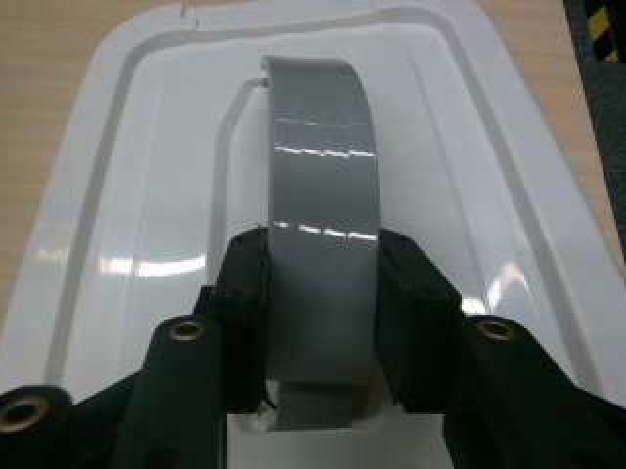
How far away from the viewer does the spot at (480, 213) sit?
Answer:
14.9 centimetres
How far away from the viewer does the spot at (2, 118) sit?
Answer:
17.5 centimetres
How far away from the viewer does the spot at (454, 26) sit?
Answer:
19.2 centimetres
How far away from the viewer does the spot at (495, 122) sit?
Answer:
16.5 centimetres
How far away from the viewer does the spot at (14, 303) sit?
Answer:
13.3 centimetres
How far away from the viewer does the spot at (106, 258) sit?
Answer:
14.1 centimetres
